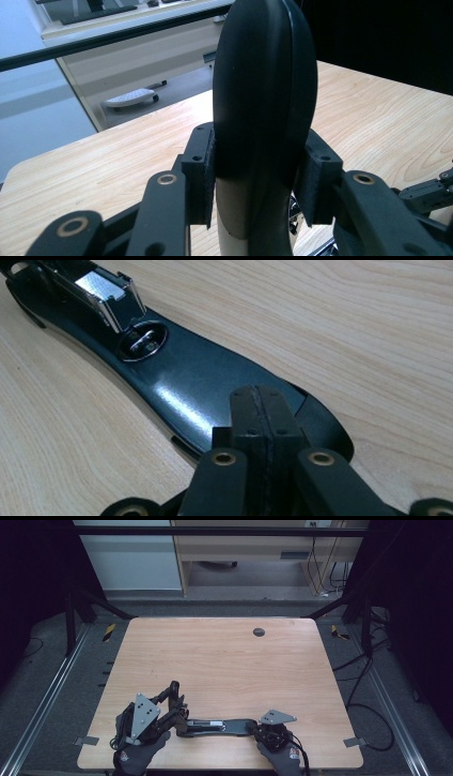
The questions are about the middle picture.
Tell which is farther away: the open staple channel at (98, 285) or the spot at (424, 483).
Measured from the camera, the farther of the open staple channel at (98, 285) and the spot at (424, 483) is the open staple channel at (98, 285).
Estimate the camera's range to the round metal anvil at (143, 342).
Seen from the camera, the round metal anvil at (143, 342) lies at a depth of 150 millimetres.
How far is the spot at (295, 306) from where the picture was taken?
The spot at (295, 306) has a depth from the camera of 174 millimetres.
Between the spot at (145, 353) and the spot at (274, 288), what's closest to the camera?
Between the spot at (145, 353) and the spot at (274, 288), the one more in the foreground is the spot at (145, 353).
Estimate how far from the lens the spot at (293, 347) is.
Looking through the camera, the spot at (293, 347) is about 157 millimetres away.
